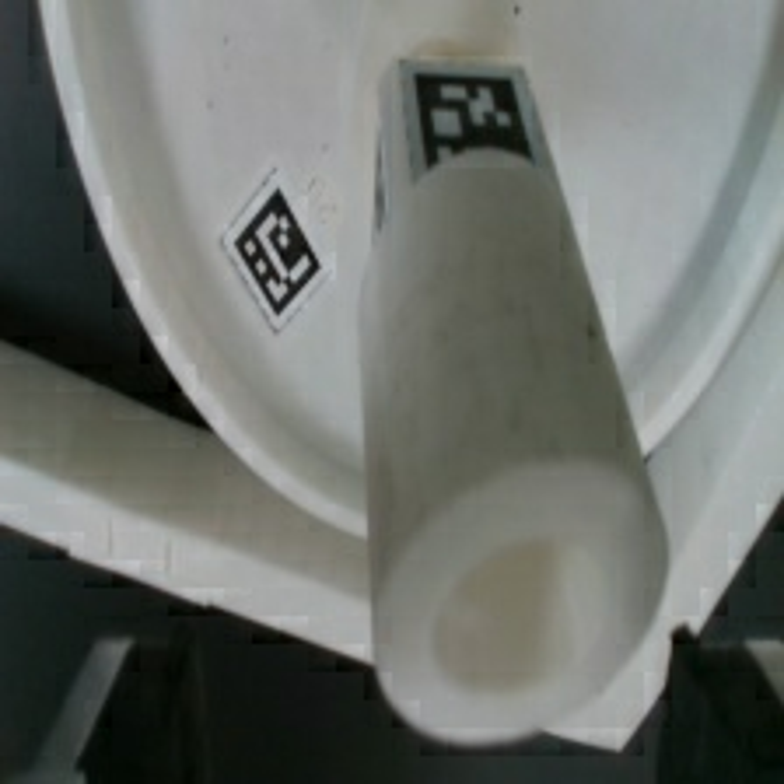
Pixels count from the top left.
The post located at (509, 421) has a width of four centimetres.
Comparing the disc located at (194, 159) and the post located at (509, 421), the smaller distance from the camera belongs to the post.
